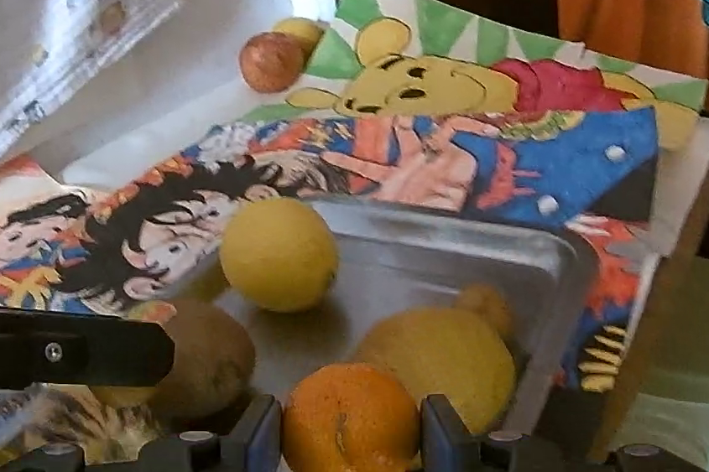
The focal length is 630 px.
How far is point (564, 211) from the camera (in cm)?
32.9
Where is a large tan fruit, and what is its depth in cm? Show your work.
Pixel: (438, 350)
Endpoints: (387, 317), (508, 398)
Size in pixels = sqrt((508 - 387)**2 + (398 - 317)**2) = 146 px
Physical size ~ 5.1 cm
Depth = focal length * physical size / size in pixels = 630 * 5.1 / 146 = 22.0 cm
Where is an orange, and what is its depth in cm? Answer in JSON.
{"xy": [350, 417], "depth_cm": 13.5}
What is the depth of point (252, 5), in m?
0.653
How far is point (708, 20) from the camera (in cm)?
60.6
